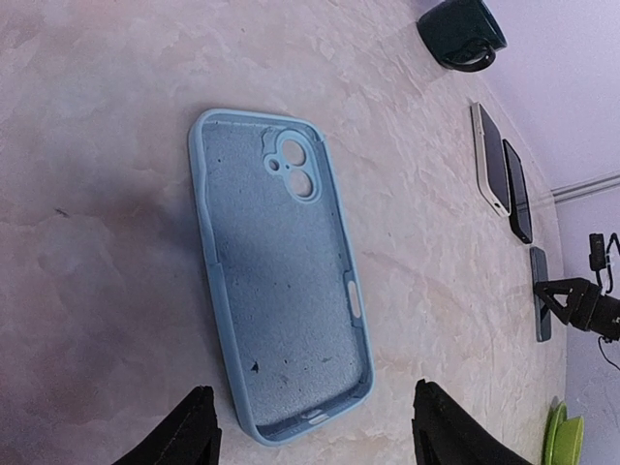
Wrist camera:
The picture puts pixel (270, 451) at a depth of 13.4 cm.
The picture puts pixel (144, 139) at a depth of 13.0 cm.
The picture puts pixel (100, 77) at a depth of 12.0 cm.
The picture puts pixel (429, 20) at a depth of 34.4 cm.
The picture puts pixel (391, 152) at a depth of 24.5 cm.
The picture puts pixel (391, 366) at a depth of 19.6 cm.
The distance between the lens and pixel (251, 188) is 15.9 cm.
